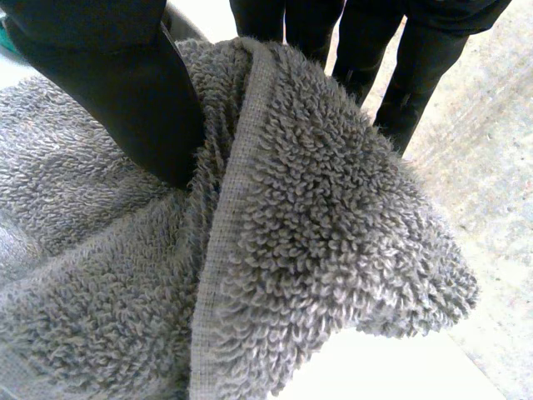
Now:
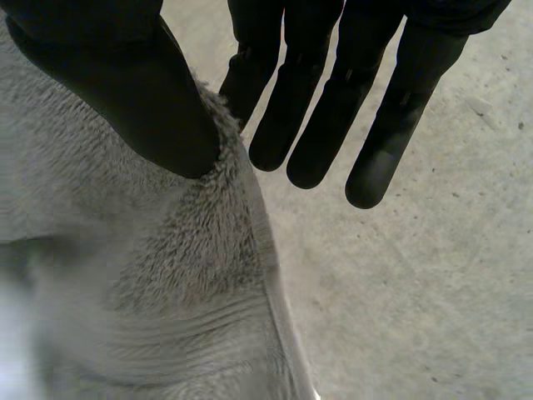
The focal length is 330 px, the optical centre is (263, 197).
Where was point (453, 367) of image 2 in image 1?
out of view
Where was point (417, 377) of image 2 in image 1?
out of view
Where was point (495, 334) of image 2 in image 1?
out of view
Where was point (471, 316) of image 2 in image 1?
out of view
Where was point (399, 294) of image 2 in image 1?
out of view
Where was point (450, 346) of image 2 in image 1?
out of view
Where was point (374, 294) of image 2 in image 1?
out of view
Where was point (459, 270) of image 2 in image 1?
out of view
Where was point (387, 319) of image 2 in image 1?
out of view
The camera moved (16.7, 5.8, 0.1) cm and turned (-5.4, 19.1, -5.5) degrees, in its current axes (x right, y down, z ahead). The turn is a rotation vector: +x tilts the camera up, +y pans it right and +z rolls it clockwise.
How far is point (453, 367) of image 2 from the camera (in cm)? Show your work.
In image 1: out of view, so can't triangulate
Estimated depth ≈ 58.0 cm
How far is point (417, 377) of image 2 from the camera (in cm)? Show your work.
In image 1: out of view, so can't triangulate
Estimated depth ≈ 59.9 cm
